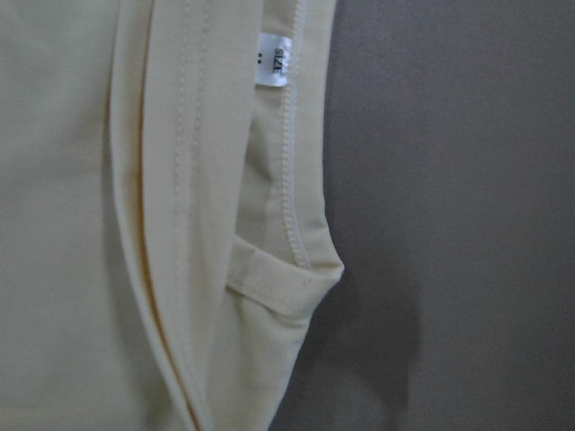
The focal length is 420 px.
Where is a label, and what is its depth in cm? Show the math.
Location: (272, 57)
Opposite edges: (269, 86), (275, 35)
Span in the image = √((275 - 269)² + (86 - 35)²) = 51 px
Physical span ≈ 2.0 cm
Distance from the camera = focal length · physical span / span in the image = 420 · 2.0 / 51 = 16.5 cm
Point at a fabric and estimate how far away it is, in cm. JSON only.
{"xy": [138, 126], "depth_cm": 14.7}
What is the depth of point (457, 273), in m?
0.171
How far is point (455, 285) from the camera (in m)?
0.170
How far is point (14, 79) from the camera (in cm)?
14.3
